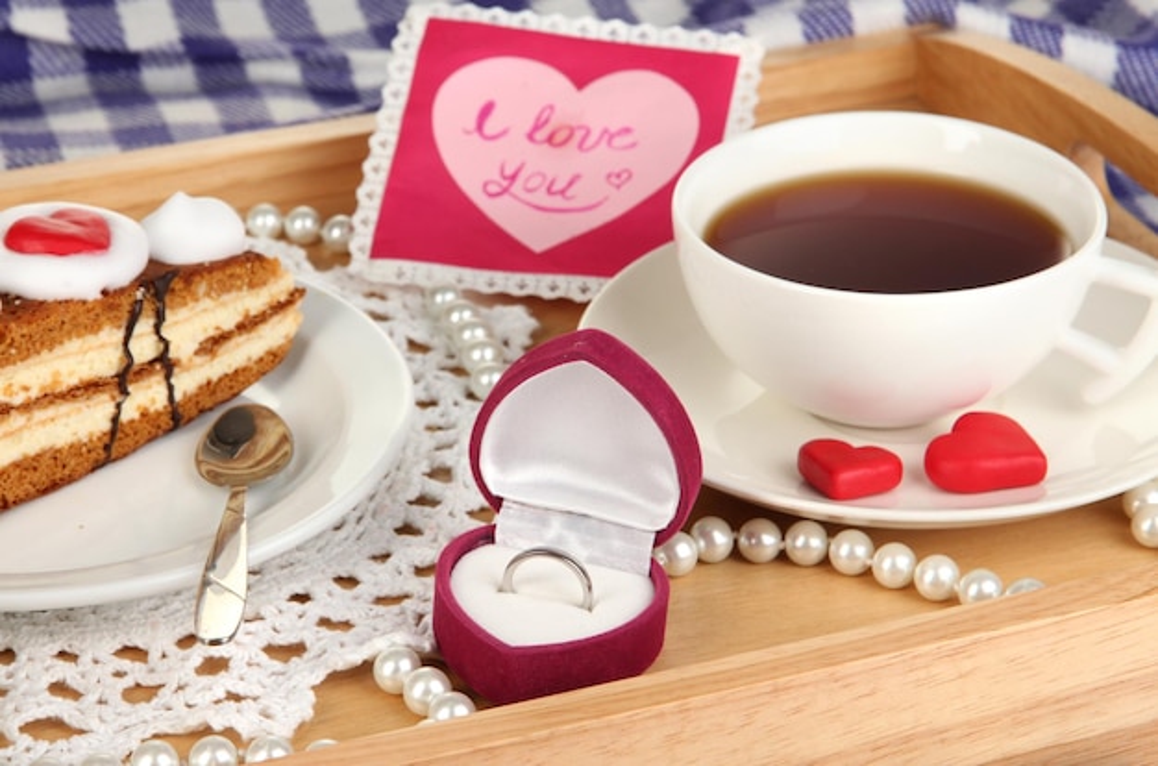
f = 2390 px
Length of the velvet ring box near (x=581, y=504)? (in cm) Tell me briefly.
End to end, the velvet ring box near (x=581, y=504) spans about 7.7 cm.
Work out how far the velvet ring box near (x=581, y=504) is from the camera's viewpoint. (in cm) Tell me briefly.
From the lens, the velvet ring box near (x=581, y=504) is about 50.3 cm away.
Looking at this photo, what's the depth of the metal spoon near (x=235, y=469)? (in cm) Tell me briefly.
The range from the camera to the metal spoon near (x=235, y=469) is 55.8 cm.
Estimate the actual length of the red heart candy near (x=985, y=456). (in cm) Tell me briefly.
Along its longest axis, the red heart candy near (x=985, y=456) measures 2.6 cm.
